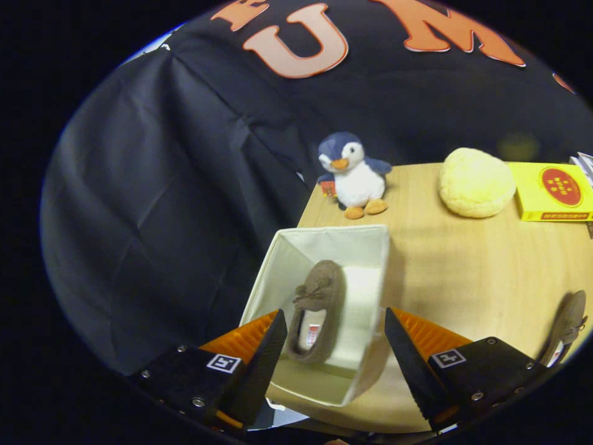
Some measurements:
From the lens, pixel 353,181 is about 42cm away.
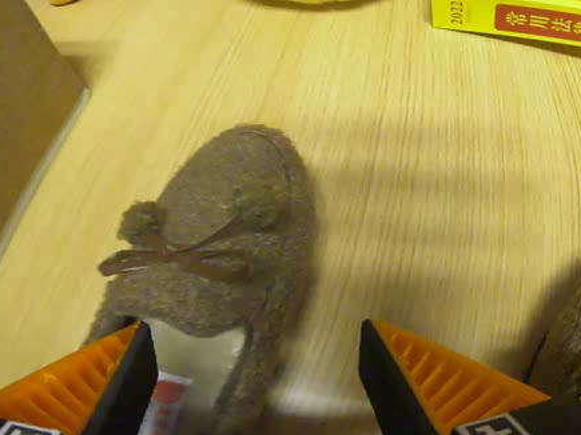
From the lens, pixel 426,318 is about 21cm away.
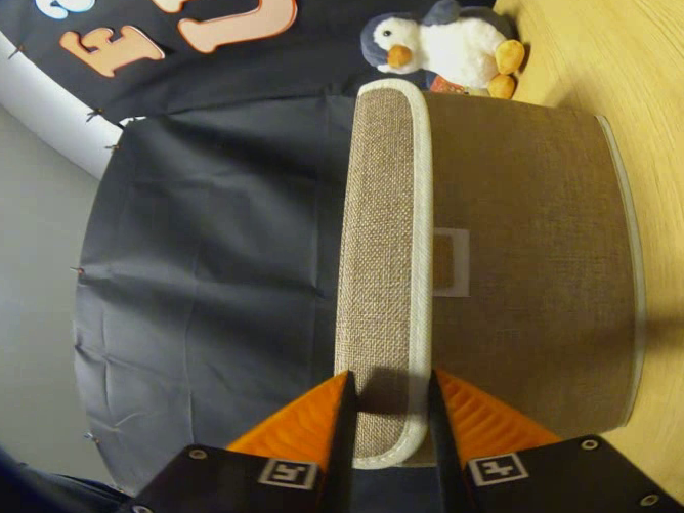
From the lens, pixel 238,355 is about 86cm away.
